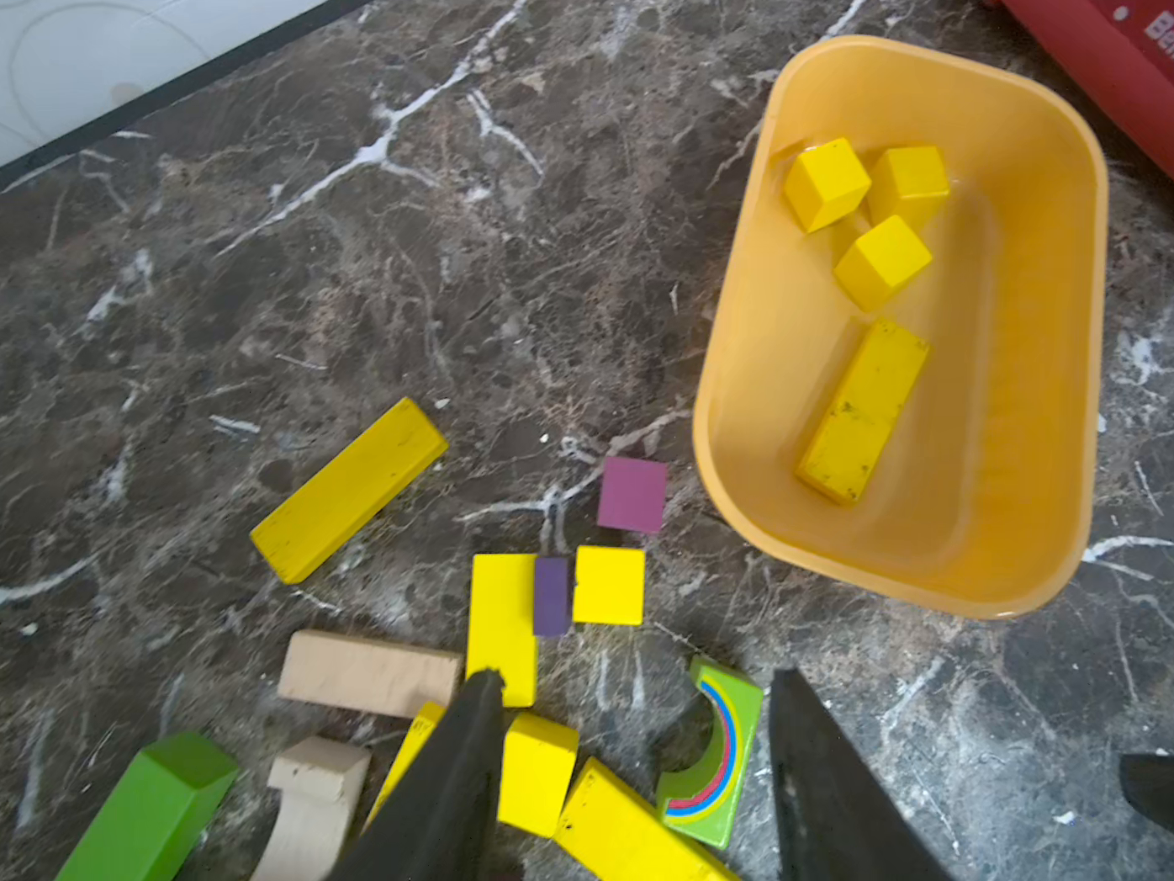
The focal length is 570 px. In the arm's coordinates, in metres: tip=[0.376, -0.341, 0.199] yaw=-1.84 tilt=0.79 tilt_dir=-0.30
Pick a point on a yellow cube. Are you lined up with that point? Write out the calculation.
Yellow cube: pixel (537, 772)
Going straight down, the gripper lands at: (624, 627)
Offset right in the image: about -0.035 m
Offset up in the image: about -0.050 m
Image right, in the arm's axes = (cos(yaw), sin(yaw)) = (cos(-1.84), sin(-1.84)) = (-0.266, -0.964)
Image up, in the arm's axes = (-sin(yaw), cos(yaw)) = (0.964, -0.266)
Move = offset right * image right + offset up * image up = -0.035 * (-0.266, -0.964) + (-0.050) * (0.964, -0.266) = (-0.039, 0.047) m
Target = tip + move = (0.376, -0.341) + (-0.039, 0.047) = (0.337, -0.294) m
Distance to move = sqrt((-0.039)^2 + 0.047^2) = 0.061 m
Lined up (within 0.02 m)? 0.061 >= 0.02, so no
